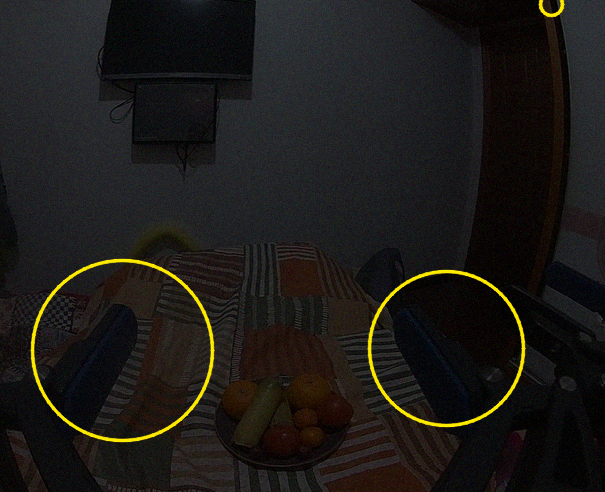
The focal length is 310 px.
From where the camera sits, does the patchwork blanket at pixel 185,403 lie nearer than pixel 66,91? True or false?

True

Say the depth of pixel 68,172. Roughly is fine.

About 1153 millimetres

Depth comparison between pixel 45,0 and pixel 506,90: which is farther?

Pixel 506,90

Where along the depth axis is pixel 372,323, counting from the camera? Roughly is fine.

About 777 millimetres

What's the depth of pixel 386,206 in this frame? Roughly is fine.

About 1866 millimetres

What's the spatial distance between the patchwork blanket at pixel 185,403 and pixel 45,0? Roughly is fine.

About 1863 millimetres

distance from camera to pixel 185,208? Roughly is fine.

About 1438 millimetres

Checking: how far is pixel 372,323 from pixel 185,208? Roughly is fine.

About 1068 millimetres

